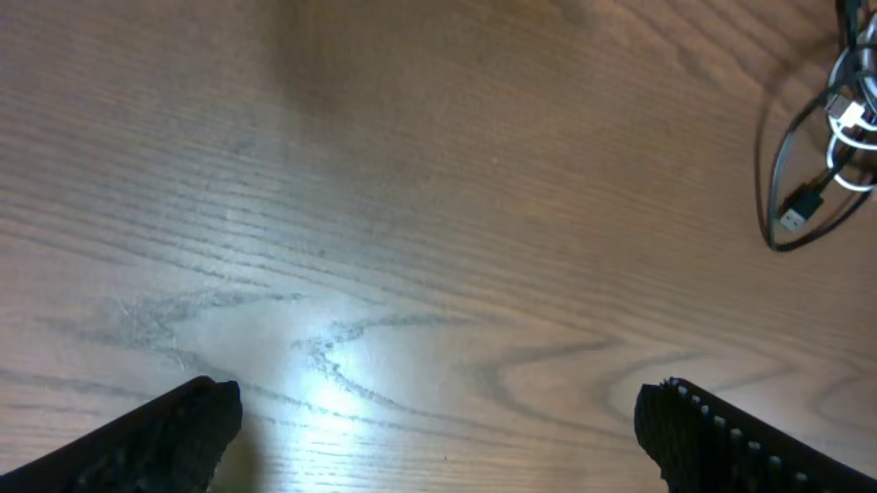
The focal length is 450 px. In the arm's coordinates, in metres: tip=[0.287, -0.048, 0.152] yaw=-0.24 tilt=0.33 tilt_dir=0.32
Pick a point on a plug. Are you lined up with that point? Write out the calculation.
Plug: at (805, 200)
Spot straight below the gripper: (356, 227)
Gap right in the image ≈ 0.320 m
Gap up in the image ≈ 0.004 m
Image right, in the arm's axes = (cos(yaw), sin(yaw)) = (cos(-0.24), sin(-0.24)) = (0.971, -0.238)
Image up, in the arm's axes = (-sin(yaw), cos(yaw)) = (0.238, 0.971)
Move = gap right × image right + gap up × image up = 0.320 × (0.971, -0.238) + 0.004 × (0.238, 0.971) = (0.312, -0.072) m
Goal = tip + move = (0.287, -0.048) + (0.312, -0.072) = (0.599, -0.120) m
Length of the move = √(0.312² + (-0.072)²) = 0.320 m
Lined up (within 0.02 m)? 0.320 ≥ 0.02, so no
